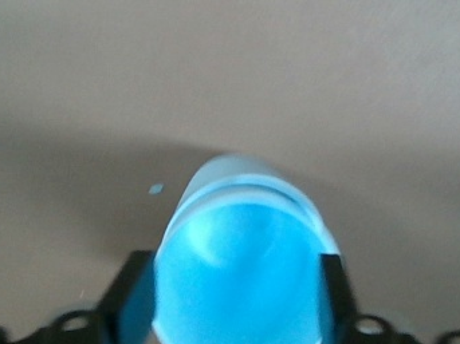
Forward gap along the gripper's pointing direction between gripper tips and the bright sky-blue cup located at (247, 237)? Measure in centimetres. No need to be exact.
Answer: 12 cm.
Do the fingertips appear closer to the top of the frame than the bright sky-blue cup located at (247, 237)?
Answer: No.
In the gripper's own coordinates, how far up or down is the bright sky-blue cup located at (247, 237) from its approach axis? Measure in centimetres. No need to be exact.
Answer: 2 cm down.
